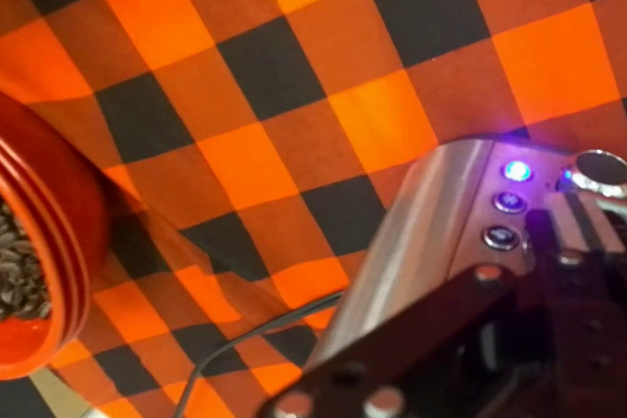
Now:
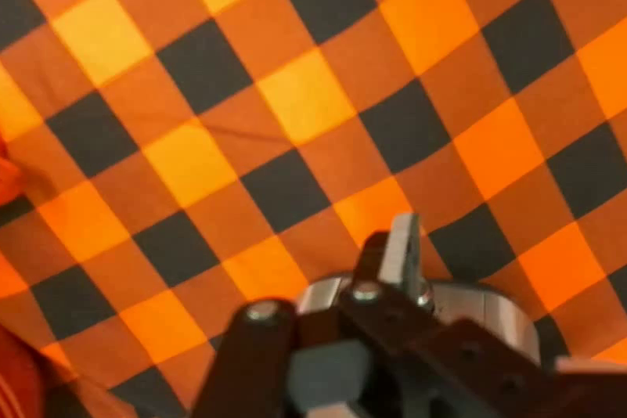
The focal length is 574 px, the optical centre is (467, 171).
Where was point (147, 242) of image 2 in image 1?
[235, 55]
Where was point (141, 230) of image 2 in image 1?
[229, 38]
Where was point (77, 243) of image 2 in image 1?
[149, 45]
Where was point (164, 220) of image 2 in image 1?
[259, 28]
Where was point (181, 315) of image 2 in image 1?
[272, 157]
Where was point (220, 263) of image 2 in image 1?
[325, 97]
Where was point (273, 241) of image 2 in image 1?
[400, 77]
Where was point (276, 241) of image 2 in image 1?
[404, 78]
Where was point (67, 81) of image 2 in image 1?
out of view
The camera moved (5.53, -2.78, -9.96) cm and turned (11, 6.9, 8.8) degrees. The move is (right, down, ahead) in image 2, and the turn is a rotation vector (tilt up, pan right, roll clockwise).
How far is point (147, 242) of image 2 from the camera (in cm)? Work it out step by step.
Match in image 1: (235, 55)
Lens distortion: small
With the camera's turn undone = (235, 55) rotated by (-11, -6.9, -8.8) degrees = (147, 207)
Shift in y = 207 - 242 = -35 px
Pixels from centre = 207 - 171 = 36 px
Depth = (focal length * move down - pixels from centre * move ahead) / shift = (574 * (-2.78) - 36 * (-9.96)) / (-35) = (-1595.72 - (-358.56)) / (-35) = -1237.16 / (-35) = 35.3 cm
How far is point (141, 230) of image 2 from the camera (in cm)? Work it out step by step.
Match in image 1: (229, 38)
Lens distortion: small
With the camera's turn undone = (229, 38) rotated by (-11, -6.9, -8.8) degrees = (139, 190)
Shift in y = 190 - 230 = -40 px
Pixels from centre = 190 - 171 = 19 px
Depth = (focal length * move down - pixels from centre * move ahead) / shift = (574 * (-2.78) - 19 * (-9.96)) / (-40) = (-1595.72 - (-189.24)) / (-40) = -1406.48 / (-40) = 35.2 cm
